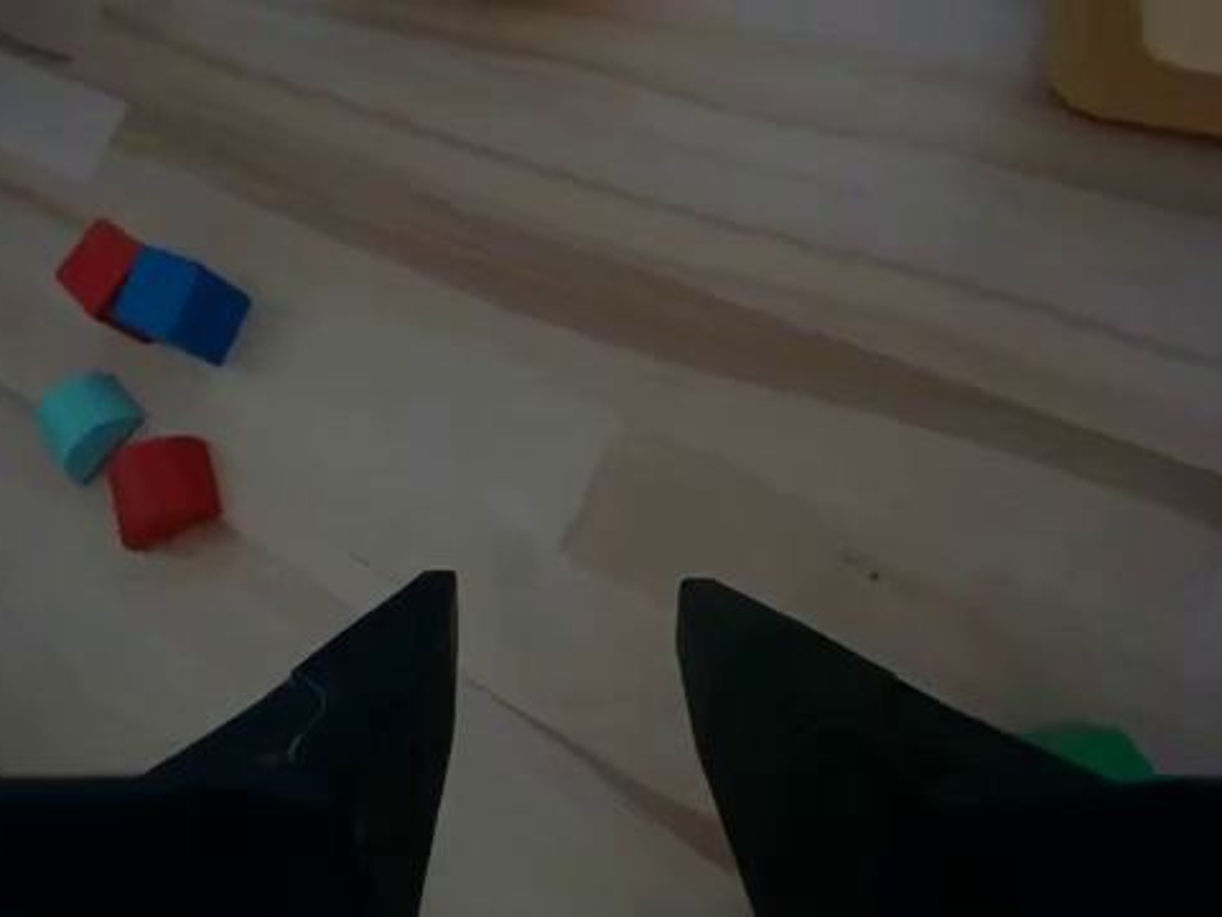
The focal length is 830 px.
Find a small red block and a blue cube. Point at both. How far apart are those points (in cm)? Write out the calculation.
Small red block: pixel (98, 266), depth ~ 30.8 cm
Blue cube: pixel (182, 306), depth ~ 29.1 cm
Difference across the image ~ 4.2 cm
Depth difference = 30.8 - 29.1 = 1.7 cm
Straight-line distance = sqrt(difference across the image**2 + depth difference**2) = sqrt(4.2**2 + 1.7**2) = 4.5 cm
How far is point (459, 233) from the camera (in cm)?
29.4
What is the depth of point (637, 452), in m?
0.255
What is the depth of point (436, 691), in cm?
8.8
